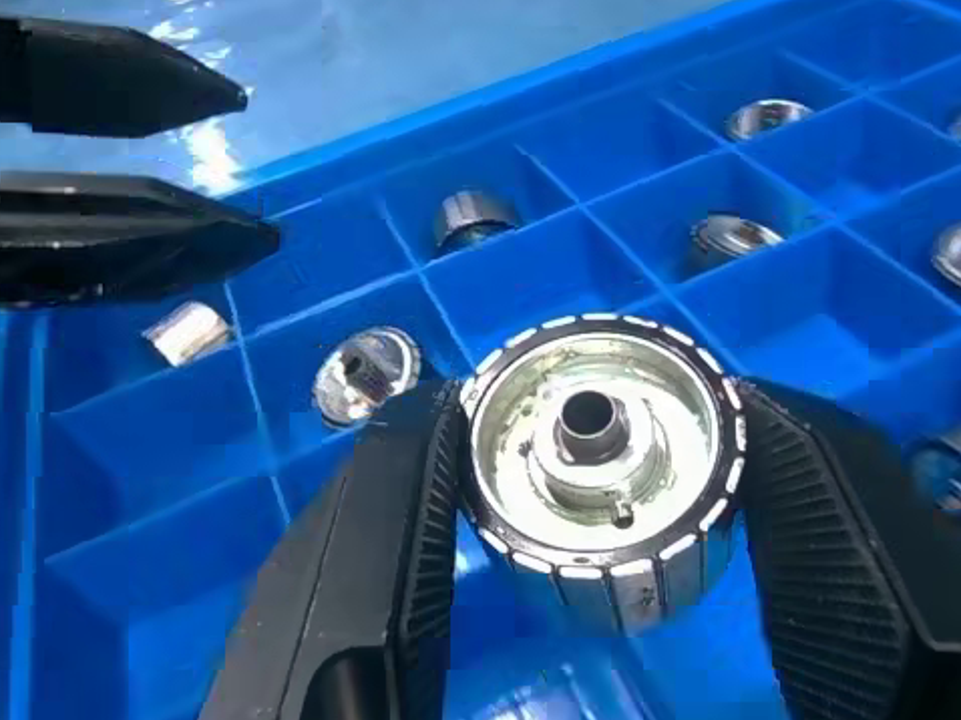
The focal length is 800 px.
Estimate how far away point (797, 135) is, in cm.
25.1
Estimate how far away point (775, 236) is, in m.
0.234
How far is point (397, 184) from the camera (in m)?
0.263
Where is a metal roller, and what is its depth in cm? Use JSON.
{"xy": [606, 417], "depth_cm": 9.4}
